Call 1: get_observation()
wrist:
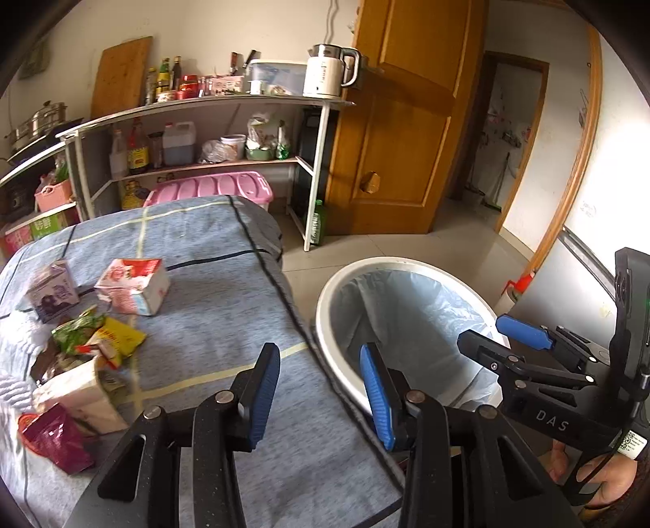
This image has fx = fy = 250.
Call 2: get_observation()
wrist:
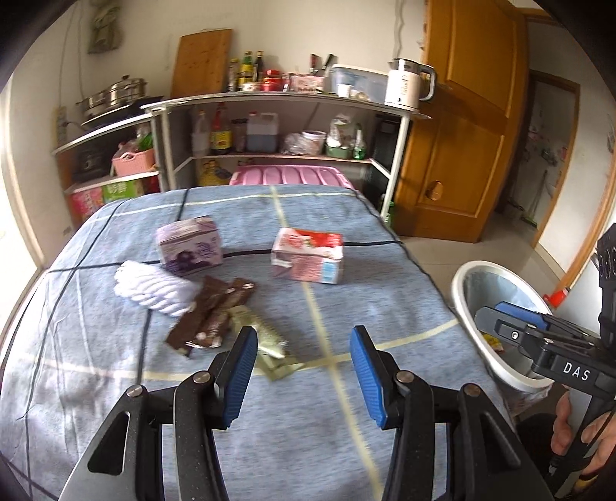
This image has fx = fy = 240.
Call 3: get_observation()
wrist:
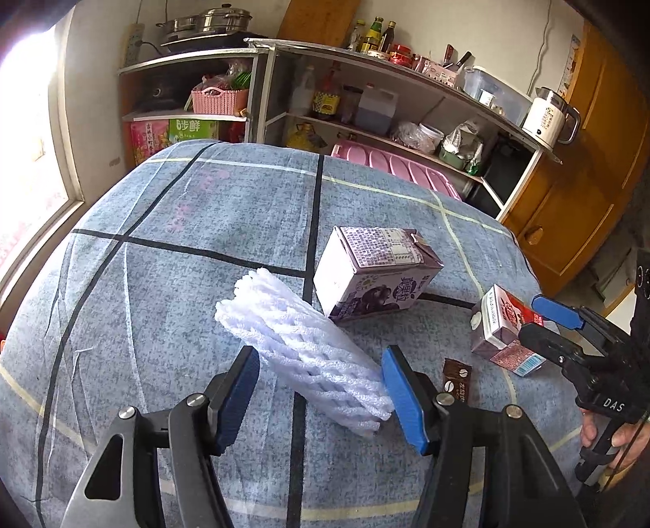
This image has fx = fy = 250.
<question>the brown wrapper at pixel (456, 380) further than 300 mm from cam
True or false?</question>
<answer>false</answer>
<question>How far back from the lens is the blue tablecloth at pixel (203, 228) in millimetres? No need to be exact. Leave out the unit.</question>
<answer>193</answer>
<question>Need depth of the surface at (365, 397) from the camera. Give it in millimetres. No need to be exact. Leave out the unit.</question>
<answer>108</answer>
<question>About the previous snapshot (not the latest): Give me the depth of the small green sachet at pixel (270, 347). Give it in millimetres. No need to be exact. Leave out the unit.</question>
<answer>185</answer>
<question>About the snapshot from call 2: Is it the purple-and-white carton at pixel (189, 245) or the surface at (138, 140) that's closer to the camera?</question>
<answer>purple-and-white carton at pixel (189, 245)</answer>
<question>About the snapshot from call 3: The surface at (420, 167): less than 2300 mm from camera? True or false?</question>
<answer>true</answer>
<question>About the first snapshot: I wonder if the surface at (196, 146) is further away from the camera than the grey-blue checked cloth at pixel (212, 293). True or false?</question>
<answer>true</answer>
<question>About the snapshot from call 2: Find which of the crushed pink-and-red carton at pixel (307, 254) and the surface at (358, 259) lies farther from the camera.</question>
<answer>surface at (358, 259)</answer>
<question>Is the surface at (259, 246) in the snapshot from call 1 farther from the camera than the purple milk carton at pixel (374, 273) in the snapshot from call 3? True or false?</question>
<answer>true</answer>
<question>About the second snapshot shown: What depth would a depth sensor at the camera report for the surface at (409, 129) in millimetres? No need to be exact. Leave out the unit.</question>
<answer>984</answer>
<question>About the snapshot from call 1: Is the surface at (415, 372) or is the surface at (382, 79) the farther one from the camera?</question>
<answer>surface at (382, 79)</answer>
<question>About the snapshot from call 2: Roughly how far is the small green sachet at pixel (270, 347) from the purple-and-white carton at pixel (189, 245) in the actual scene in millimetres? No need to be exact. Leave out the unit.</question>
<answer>142</answer>
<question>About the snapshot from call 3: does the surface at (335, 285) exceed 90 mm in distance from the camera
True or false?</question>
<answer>true</answer>
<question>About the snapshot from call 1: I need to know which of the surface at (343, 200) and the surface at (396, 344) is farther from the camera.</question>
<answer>surface at (343, 200)</answer>
